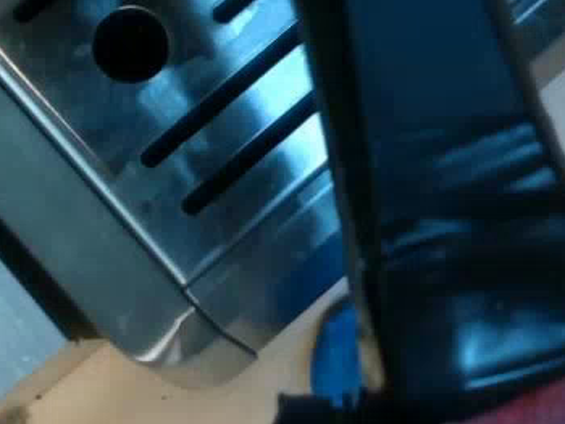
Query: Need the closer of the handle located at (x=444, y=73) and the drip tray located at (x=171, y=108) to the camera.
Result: The handle.
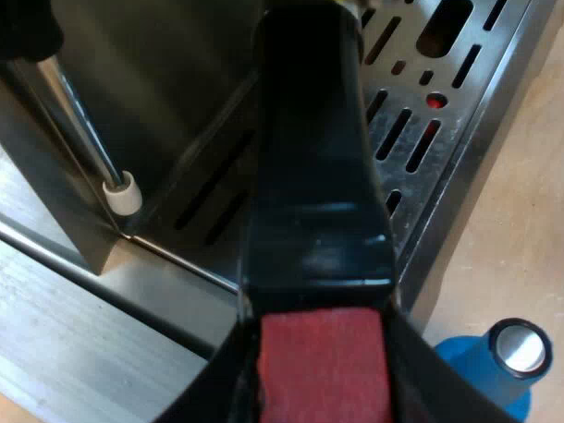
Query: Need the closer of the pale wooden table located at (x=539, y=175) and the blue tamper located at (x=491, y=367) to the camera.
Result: The blue tamper.
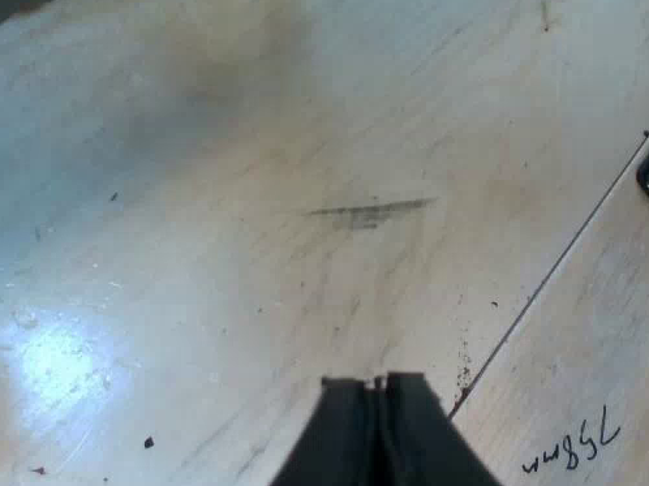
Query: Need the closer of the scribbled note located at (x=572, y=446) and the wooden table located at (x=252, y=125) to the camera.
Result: The wooden table.
